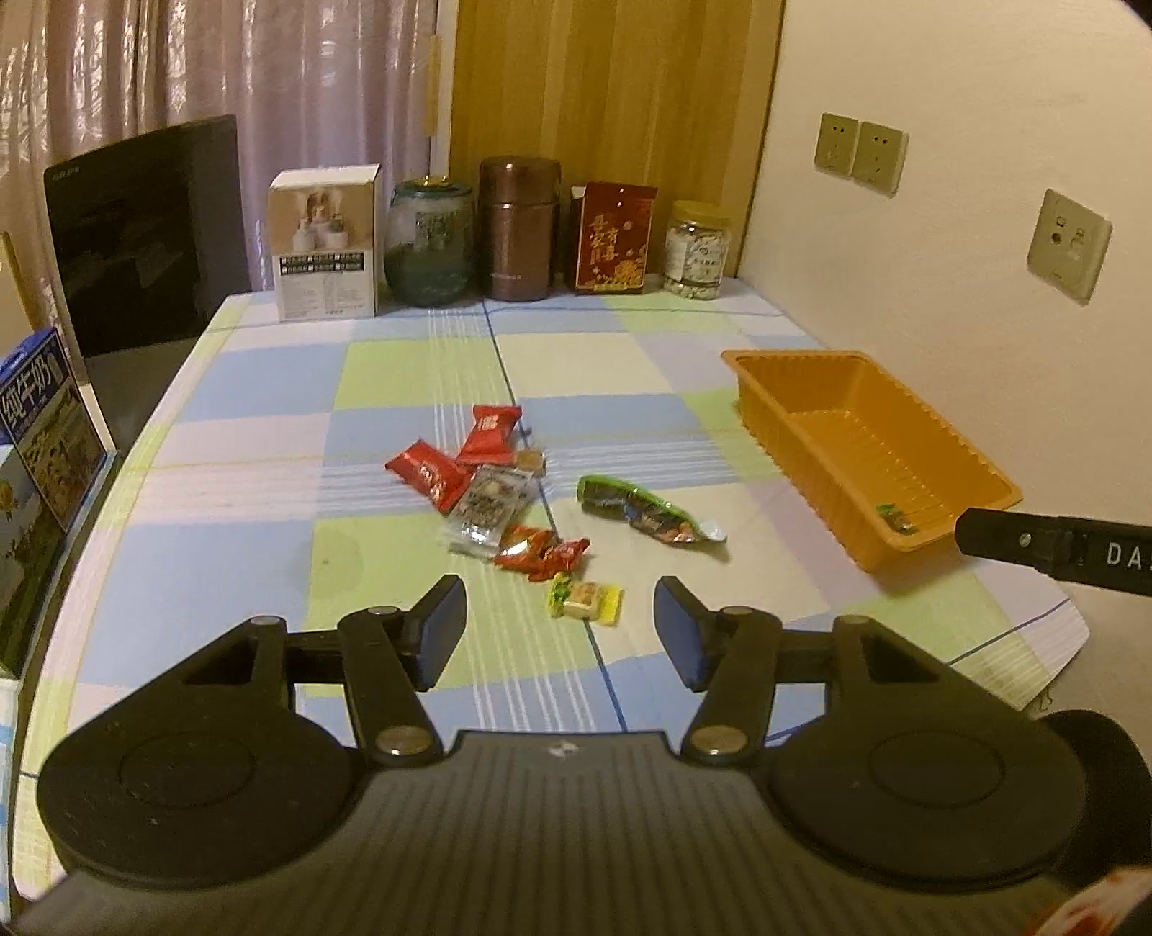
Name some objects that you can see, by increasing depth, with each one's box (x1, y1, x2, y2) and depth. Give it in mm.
- yellow wrapped candy: [547, 573, 623, 626], 326 mm
- red snack packet: [493, 525, 590, 582], 353 mm
- clear plastic snack packet: [444, 466, 535, 560], 360 mm
- green snack packet: [577, 475, 726, 544], 383 mm
- red snack packet: [384, 439, 472, 514], 392 mm
- red snack packet: [456, 405, 522, 465], 437 mm
- orange plastic basket: [722, 351, 1022, 571], 469 mm
- white cardboard box: [267, 165, 379, 320], 549 mm
- black monitor: [45, 115, 251, 447], 615 mm
- brown metal canister: [477, 156, 561, 301], 631 mm
- green glass jar: [383, 177, 473, 307], 638 mm
- red paper box: [573, 182, 657, 294], 693 mm

